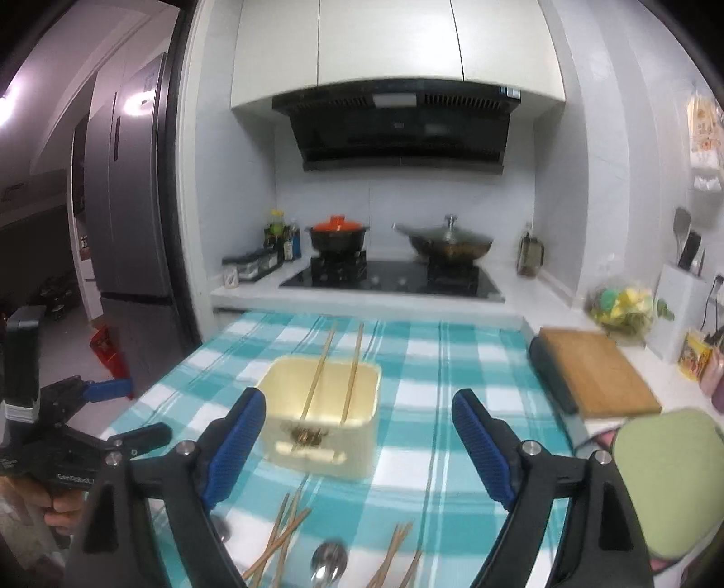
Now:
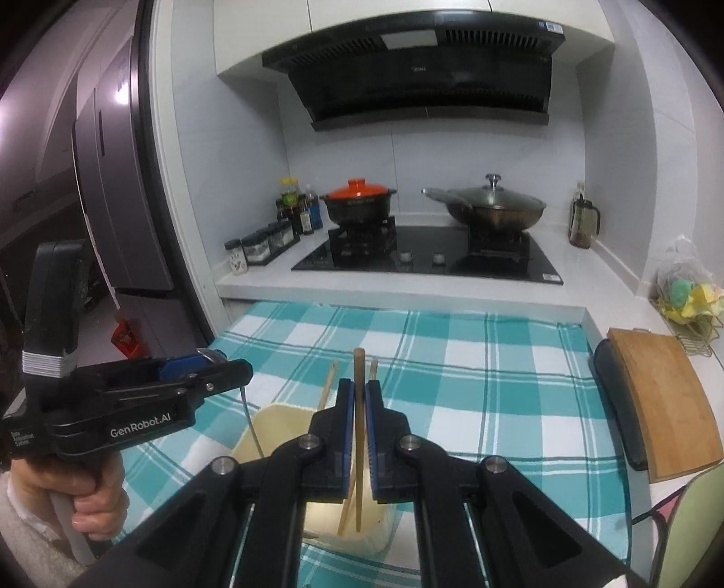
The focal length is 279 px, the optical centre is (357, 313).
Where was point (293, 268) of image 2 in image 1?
[280, 285]
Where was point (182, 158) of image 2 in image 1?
[195, 178]
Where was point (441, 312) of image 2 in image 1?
[404, 321]
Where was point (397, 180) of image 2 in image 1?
[370, 219]
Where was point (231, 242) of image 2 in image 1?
[227, 258]
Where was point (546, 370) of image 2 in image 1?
[489, 361]
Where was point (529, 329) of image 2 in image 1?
[475, 335]
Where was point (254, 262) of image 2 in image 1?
[244, 279]
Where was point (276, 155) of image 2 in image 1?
[267, 188]
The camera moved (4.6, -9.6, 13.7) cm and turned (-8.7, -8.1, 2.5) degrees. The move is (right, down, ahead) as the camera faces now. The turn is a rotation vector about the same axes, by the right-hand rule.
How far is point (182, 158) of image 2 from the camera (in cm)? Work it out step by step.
Same point in image 1: (195, 178)
Lens distortion: too large to triangulate
Depth ≈ 59.4 cm
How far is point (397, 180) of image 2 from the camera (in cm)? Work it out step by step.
Same point in image 1: (370, 219)
Lens distortion: too large to triangulate
Depth ≈ 101.0 cm
